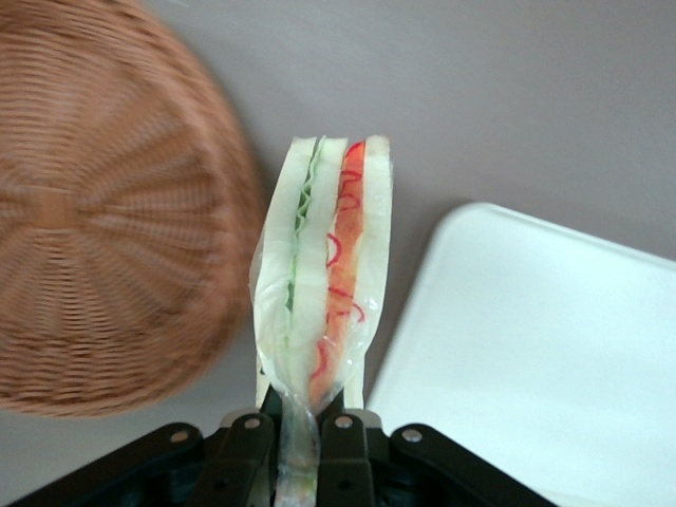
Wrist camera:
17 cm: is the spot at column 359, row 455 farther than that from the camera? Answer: No
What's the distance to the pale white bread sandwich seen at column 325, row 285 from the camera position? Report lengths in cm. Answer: 14.3 cm
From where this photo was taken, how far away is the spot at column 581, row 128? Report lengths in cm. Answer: 29.0 cm
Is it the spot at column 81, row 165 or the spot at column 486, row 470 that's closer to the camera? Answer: The spot at column 486, row 470
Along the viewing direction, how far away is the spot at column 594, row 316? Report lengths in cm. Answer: 33.6 cm
